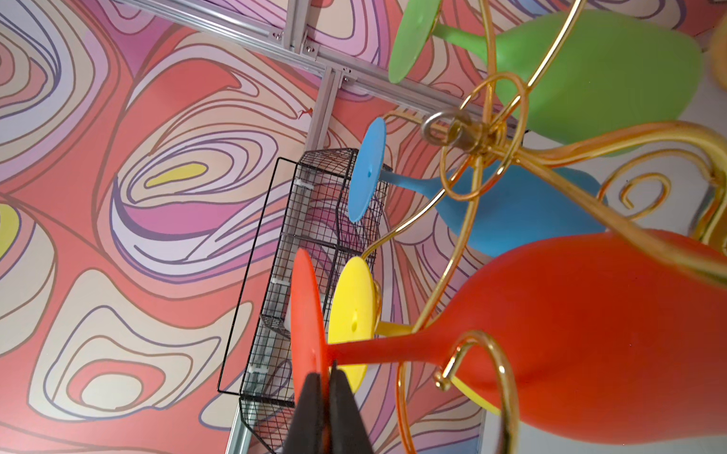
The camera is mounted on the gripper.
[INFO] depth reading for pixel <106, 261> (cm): 45
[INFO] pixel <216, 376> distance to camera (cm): 50
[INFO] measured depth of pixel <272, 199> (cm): 54
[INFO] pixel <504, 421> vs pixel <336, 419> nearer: pixel <336, 419>
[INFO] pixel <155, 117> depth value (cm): 48
